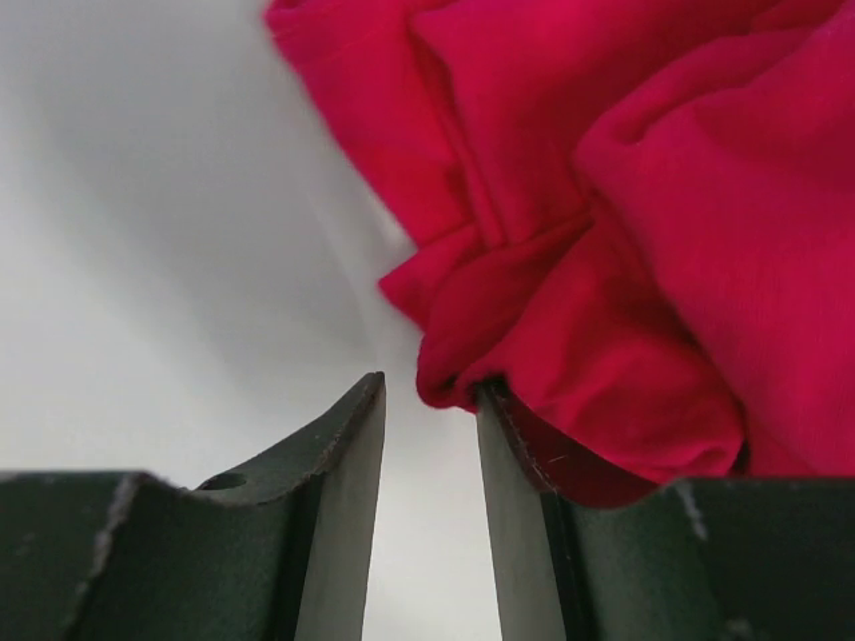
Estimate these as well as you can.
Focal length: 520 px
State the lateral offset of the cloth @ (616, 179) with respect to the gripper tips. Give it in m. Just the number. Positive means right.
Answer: +0.040
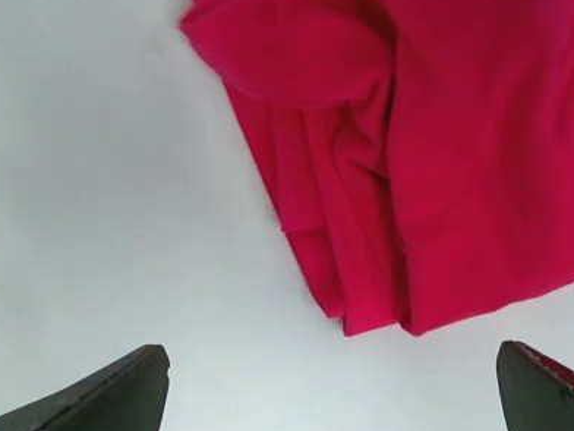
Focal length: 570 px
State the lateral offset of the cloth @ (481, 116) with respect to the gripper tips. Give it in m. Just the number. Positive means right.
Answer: +0.057
